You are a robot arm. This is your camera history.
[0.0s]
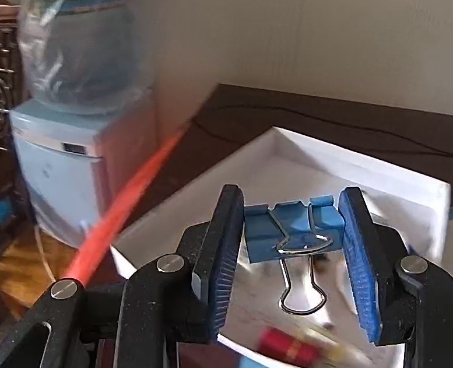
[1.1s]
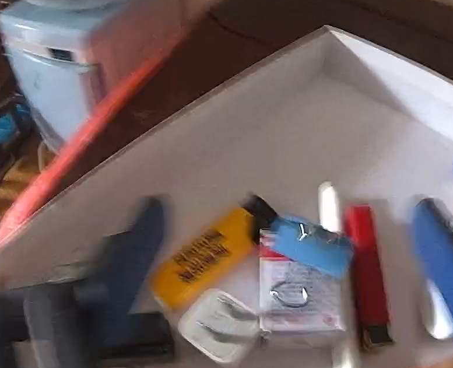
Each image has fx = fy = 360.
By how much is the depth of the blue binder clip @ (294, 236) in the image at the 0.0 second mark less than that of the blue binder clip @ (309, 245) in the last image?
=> 3.4 centimetres
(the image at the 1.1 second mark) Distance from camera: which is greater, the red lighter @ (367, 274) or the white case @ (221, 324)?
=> The red lighter
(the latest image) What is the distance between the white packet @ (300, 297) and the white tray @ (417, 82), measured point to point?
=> 19.0 centimetres
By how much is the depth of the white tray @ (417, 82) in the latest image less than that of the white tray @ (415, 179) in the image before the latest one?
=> 17.7 centimetres
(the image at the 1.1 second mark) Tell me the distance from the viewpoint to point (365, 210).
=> 18.0 centimetres
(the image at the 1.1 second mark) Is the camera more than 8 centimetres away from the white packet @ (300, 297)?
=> Yes
